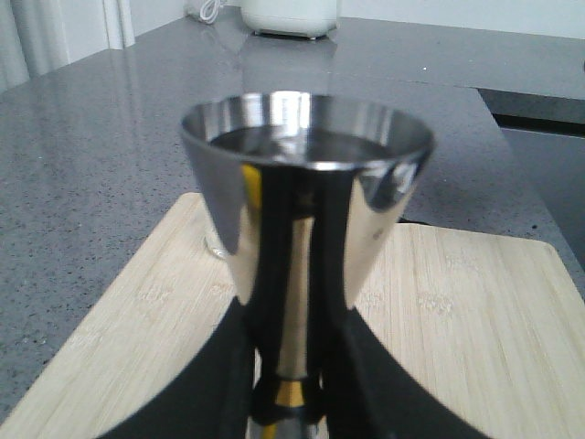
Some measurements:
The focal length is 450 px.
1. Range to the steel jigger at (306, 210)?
The camera is 6.9 centimeters from the steel jigger at (306, 210).
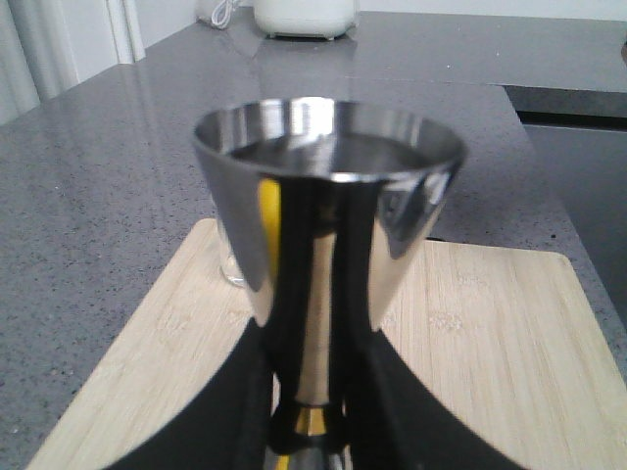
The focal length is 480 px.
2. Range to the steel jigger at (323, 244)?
The camera is 7.1 centimeters from the steel jigger at (323, 244).
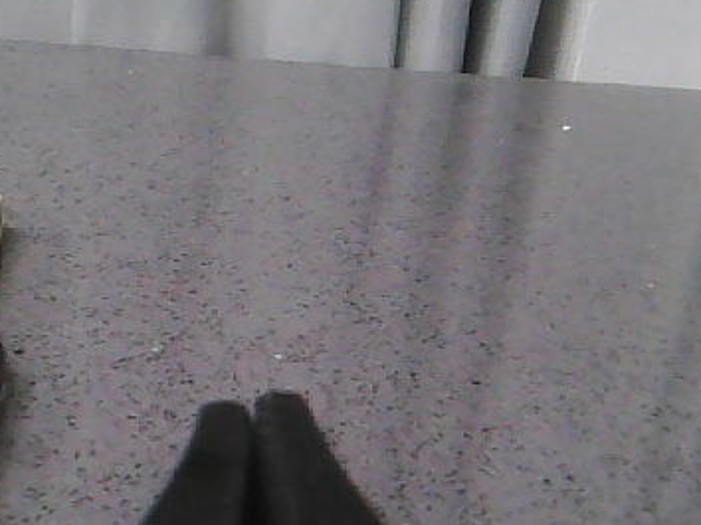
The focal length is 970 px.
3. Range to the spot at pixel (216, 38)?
The camera is 69.6 centimeters from the spot at pixel (216, 38).
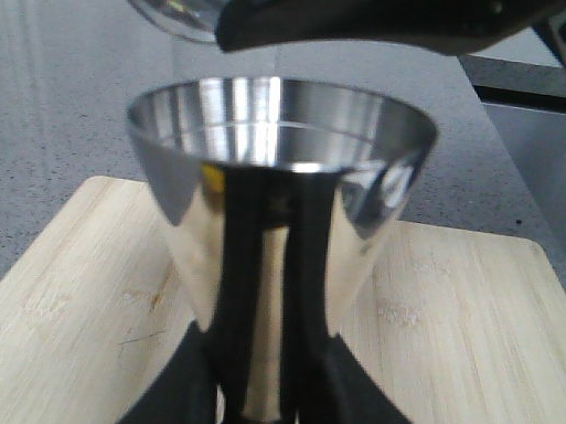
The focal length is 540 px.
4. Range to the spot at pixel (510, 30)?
The camera is 12.5 centimeters from the spot at pixel (510, 30).
